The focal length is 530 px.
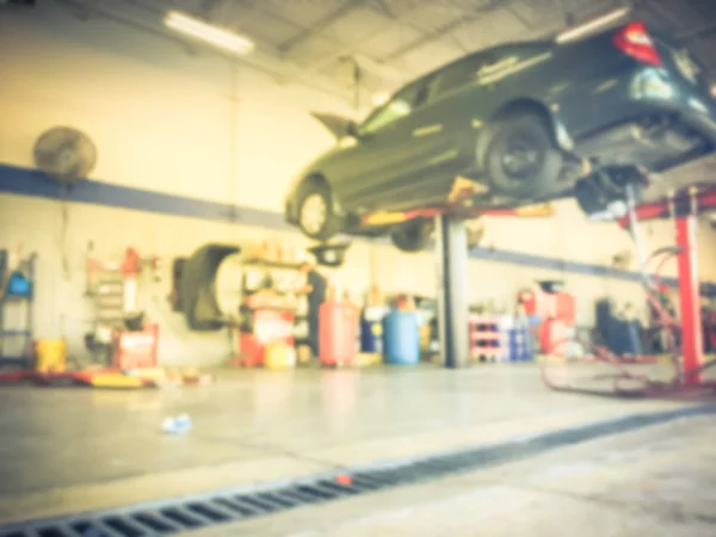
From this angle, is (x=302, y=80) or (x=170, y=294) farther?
(x=302, y=80)

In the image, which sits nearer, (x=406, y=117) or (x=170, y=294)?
(x=406, y=117)

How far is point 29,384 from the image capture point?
168 inches

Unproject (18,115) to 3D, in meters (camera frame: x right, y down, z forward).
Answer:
(-4.03, -1.82, 6.33)

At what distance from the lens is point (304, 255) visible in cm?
828

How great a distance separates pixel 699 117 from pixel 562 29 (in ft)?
13.7

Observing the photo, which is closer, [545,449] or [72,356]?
[545,449]

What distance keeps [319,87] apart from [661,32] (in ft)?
21.6

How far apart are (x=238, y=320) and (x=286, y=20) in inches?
176

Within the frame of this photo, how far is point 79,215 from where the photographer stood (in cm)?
660

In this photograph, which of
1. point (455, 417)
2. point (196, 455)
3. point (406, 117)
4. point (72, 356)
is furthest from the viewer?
point (72, 356)

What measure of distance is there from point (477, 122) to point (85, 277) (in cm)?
505

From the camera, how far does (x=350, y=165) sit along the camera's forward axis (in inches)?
233

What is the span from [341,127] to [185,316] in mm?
3596

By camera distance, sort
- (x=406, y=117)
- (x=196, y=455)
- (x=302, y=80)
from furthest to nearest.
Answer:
(x=302, y=80) → (x=406, y=117) → (x=196, y=455)

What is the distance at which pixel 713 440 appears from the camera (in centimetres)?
171

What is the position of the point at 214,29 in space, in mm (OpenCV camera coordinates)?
(-1766, -2939, 6543)

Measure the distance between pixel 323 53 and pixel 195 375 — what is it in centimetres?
628

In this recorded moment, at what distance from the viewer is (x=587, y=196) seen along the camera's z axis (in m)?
4.77

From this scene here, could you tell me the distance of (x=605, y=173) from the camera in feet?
15.2

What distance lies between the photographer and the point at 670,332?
293 centimetres

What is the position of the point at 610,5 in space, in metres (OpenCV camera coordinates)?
(3.49, -3.64, 7.38)

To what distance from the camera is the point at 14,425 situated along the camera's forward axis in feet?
7.00
